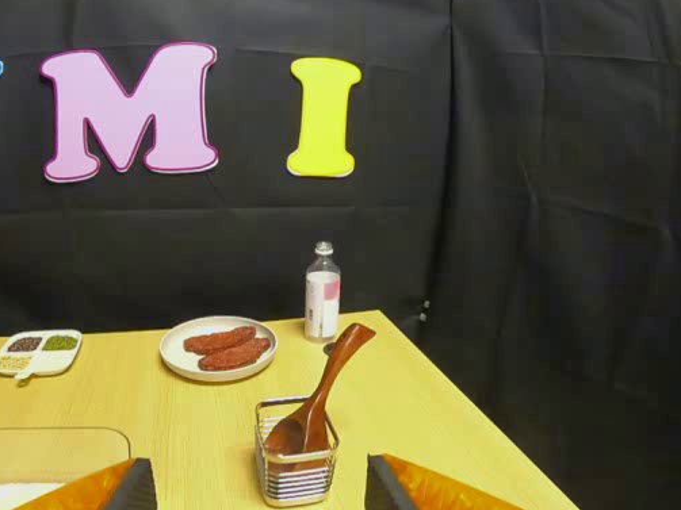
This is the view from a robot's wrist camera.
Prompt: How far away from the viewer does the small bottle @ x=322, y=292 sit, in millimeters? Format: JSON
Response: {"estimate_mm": 756}

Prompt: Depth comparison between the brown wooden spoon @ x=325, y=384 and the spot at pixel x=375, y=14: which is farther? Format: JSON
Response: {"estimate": "spot at pixel x=375, y=14"}

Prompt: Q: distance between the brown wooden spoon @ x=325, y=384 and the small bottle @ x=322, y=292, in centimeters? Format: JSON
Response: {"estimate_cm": 32}

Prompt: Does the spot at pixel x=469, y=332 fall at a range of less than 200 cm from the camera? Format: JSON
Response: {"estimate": true}

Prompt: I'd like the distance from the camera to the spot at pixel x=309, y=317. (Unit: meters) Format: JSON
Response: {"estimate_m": 0.78}

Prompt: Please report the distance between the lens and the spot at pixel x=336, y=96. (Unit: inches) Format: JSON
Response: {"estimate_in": 37}

